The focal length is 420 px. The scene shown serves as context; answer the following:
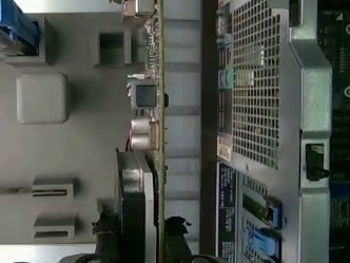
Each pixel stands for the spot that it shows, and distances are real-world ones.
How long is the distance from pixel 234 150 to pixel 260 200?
0.142 feet

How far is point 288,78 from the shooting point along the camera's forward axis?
242 mm

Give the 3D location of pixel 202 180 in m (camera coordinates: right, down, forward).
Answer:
(0.023, 0.043, 0.383)

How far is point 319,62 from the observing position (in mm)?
231

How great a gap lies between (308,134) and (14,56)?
8.89 inches

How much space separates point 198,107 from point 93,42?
0.118 m

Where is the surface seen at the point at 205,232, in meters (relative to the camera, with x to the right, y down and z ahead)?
(0.026, 0.091, 0.387)

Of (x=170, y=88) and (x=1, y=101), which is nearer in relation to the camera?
(x=1, y=101)

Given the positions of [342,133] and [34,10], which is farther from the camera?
[342,133]

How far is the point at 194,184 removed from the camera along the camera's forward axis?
0.398m

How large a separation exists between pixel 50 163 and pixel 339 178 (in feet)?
0.862

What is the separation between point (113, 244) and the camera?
0.127m

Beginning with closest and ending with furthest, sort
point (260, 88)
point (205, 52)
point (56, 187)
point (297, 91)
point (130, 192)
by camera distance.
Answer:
point (130, 192) < point (297, 91) < point (260, 88) < point (56, 187) < point (205, 52)

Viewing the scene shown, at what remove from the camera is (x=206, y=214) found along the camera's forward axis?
0.386m

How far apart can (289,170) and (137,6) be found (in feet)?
0.470

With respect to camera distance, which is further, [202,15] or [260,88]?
[202,15]

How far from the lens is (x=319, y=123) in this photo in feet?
0.757

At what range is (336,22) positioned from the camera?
1.269 ft

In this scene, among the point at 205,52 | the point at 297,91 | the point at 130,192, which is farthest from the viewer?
the point at 205,52

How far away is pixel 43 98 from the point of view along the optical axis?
0.743 feet

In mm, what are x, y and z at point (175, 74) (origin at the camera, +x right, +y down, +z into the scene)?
(0, -53, 386)

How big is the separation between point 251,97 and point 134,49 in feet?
0.391

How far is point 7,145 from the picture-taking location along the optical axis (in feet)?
1.178
